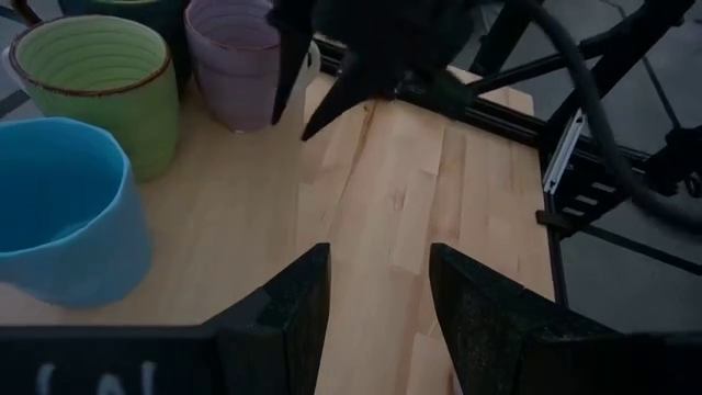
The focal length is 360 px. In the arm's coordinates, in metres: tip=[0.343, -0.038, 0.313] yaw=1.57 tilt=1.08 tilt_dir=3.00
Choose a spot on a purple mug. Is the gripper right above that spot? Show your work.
Purple mug: at (236, 55)
Where the gripper would land: below the image
Gap right in the image ≈ -0.087 m
Gap up in the image ≈ 0.207 m
Image right, in the arm's axes = (cos(yaw), sin(yaw)) = (cos(1.57), sin(1.57)) = (0.001, 1.000)
Image up, in the arm's axes = (-sin(yaw), cos(yaw)) = (-1.000, 0.001)
Move = gap right × image right + gap up × image up = -0.087 × (0.001, 1.000) + 0.207 × (-1.000, 0.001) = (-0.207, -0.087) m
Target = tip + move = (0.343, -0.038) + (-0.207, -0.087) = (0.136, -0.125) m
Length of the move = √((-0.207)² + (-0.087)²) = 0.225 m
Lined up (within 0.02 m)? 0.225 ≥ 0.02, so no
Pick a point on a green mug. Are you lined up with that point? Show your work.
Green mug: at (100, 81)
Where the gripper would land: below the image
Gap right in the image ≈ -0.173 m
Gap up in the image ≈ 0.169 m
Image right, in the arm's axes = (cos(yaw), sin(yaw)) = (cos(1.57), sin(1.57)) = (0.001, 1.000)
Image up, in the arm's axes = (-sin(yaw), cos(yaw)) = (-1.000, 0.001)
Move = gap right × image right + gap up × image up = -0.173 × (0.001, 1.000) + 0.169 × (-1.000, 0.001) = (-0.169, -0.173) m
Target = tip + move = (0.343, -0.038) + (-0.169, -0.173) = (0.174, -0.211) m
Length of the move = √((-0.169)² + (-0.173)²) = 0.242 m
Lined up (within 0.02 m)? 0.242 ≥ 0.02, so no
